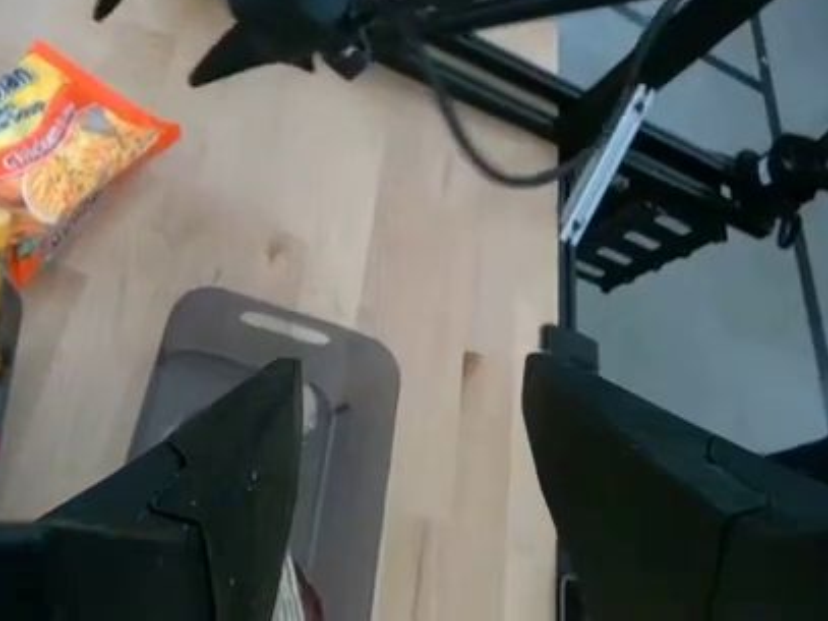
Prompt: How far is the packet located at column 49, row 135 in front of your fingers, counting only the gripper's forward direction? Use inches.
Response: Around 12.6 in.

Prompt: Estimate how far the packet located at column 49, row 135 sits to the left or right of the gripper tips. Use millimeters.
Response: Left: 199 mm.

